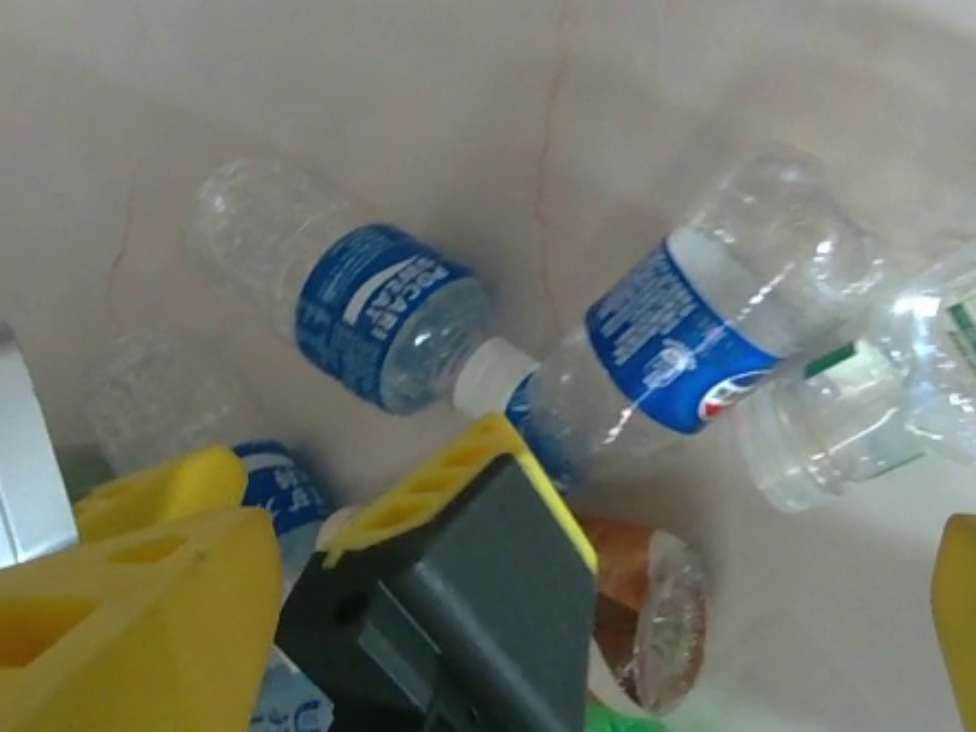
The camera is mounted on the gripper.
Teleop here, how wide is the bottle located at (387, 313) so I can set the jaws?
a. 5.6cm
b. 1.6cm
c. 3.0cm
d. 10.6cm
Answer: a
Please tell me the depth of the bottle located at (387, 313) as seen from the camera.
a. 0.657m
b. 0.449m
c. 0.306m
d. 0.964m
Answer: c
